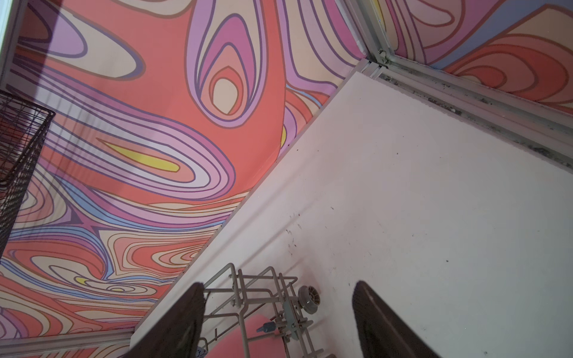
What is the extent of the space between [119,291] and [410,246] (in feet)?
2.69

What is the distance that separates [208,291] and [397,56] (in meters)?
0.53

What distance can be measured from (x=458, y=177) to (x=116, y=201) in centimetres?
62.9

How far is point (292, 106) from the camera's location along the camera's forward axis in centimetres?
45.6

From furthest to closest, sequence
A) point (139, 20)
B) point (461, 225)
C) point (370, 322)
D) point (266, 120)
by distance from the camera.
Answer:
point (266, 120) → point (139, 20) → point (461, 225) → point (370, 322)

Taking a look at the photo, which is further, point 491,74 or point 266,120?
point 266,120

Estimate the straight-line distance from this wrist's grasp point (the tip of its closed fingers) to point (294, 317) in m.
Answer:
0.18

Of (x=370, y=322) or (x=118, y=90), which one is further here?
(x=118, y=90)

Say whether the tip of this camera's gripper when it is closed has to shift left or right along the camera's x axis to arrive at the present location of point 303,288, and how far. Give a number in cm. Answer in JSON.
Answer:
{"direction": "right", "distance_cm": 4.5}

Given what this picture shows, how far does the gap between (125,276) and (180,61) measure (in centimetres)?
61.9

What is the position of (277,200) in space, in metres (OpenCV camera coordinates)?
(0.007, 0.047, 0.450)

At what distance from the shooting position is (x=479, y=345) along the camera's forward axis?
0.19 m

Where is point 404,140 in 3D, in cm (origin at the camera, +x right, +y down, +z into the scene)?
(19.7, -5.5, 30.3)

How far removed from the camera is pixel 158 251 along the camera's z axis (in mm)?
596

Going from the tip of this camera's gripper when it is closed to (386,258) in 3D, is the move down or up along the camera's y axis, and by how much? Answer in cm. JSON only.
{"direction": "down", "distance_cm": 5.0}

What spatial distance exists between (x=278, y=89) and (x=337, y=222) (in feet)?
0.91

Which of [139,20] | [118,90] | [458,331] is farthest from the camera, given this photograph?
[118,90]

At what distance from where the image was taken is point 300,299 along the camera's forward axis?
0.29 metres

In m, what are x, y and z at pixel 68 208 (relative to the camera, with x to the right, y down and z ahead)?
(-0.448, 0.060, 0.435)

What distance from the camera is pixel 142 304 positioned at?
28.66 inches

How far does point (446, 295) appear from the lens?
218mm

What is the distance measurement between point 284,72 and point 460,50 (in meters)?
0.27

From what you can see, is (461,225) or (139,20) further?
(139,20)

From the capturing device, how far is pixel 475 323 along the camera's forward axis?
0.20 m

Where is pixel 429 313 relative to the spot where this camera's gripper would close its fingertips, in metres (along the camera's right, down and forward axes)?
(0.174, 0.090, 0.129)

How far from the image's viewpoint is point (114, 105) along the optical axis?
0.35 meters

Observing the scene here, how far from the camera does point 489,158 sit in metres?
0.23
